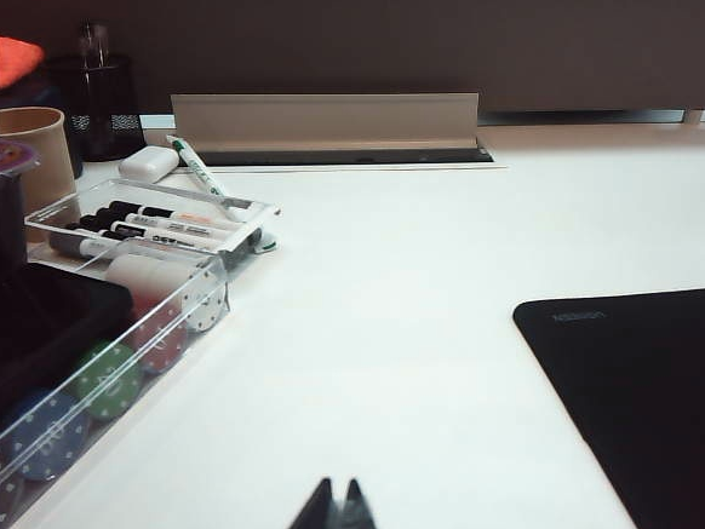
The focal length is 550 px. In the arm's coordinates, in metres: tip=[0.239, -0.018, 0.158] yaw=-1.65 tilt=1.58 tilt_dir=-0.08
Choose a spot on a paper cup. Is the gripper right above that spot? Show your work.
Paper cup: at (30, 156)
Spot straight below the gripper: below the picture
Error right in the picture ≈ -0.189 m
Error up in the picture ≈ 0.228 m
Picture right, in the arm's axes = (cos(yaw), sin(yaw)) = (cos(-1.65), sin(-1.65)) = (-0.079, -0.997)
Picture up, in the arm's axes = (-sin(yaw), cos(yaw)) = (0.997, -0.079)
Move = error right × picture right + error up × picture up = -0.189 × (-0.079, -0.997) + 0.228 × (0.997, -0.079) = (0.242, 0.170) m
Target = tip + move = (0.239, -0.018) + (0.242, 0.170) = (0.481, 0.152) m
Length of the move = √(0.242² + 0.170²) = 0.296 m
Lined up (within 0.02 m)? 0.296 ≥ 0.02, so no
